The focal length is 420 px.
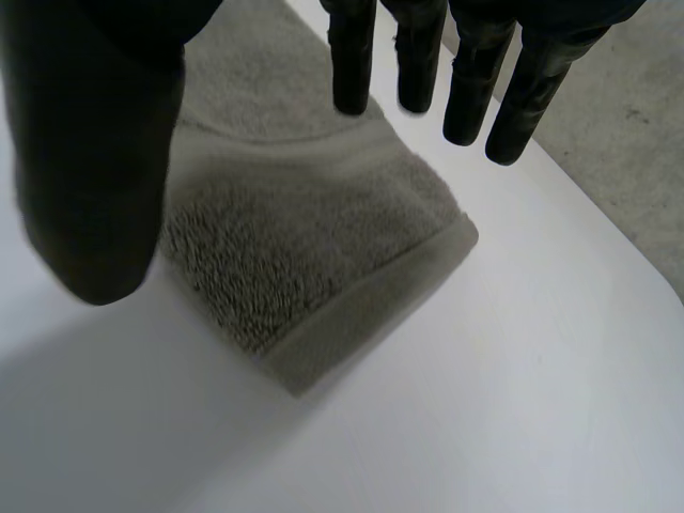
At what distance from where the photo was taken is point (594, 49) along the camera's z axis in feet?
1.770

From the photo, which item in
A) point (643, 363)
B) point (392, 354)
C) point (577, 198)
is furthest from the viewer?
point (577, 198)

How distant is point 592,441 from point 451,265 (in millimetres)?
130

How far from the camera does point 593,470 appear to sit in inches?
8.99

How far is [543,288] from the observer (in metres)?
0.313

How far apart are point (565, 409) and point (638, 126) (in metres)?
0.472

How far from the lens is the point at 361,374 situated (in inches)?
6.78

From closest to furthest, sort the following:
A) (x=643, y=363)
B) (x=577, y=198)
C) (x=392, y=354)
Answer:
(x=392, y=354), (x=643, y=363), (x=577, y=198)

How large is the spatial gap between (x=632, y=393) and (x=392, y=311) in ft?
0.760

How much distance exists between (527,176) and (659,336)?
0.209 meters

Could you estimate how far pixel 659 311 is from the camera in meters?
0.472

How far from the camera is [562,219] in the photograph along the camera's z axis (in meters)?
0.449

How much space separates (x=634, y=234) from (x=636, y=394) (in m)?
0.361

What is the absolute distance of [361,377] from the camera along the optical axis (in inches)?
6.74

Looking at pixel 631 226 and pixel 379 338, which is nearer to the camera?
pixel 379 338

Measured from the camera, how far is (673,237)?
0.561 meters

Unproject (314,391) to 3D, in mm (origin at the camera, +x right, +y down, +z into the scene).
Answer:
(-9, 52, 157)

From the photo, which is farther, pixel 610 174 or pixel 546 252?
pixel 610 174

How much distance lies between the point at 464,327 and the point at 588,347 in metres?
0.140

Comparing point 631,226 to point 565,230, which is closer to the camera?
point 565,230

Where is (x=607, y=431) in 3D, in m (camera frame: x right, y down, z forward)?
(0.167, 0.111, 0.258)

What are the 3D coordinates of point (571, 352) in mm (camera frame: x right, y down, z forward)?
(158, 67, 283)

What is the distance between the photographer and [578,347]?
0.294 m
